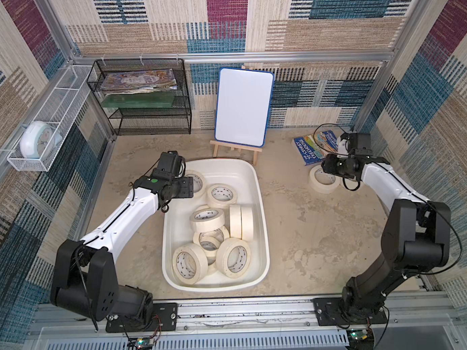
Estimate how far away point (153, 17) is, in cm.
86.3
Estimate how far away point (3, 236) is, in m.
0.659
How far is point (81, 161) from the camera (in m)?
1.030
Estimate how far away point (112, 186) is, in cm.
104.6
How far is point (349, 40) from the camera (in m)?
0.944
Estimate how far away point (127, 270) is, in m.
0.834
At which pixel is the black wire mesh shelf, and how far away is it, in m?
(151, 96), 1.060 m
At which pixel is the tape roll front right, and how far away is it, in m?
(233, 256), 0.848 m
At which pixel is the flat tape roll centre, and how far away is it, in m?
(207, 219), 0.815 m
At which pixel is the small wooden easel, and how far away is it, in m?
(255, 150), 1.054 m
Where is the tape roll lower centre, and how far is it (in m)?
(211, 240), 0.855 m
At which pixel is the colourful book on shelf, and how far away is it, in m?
(118, 81), 0.857 m
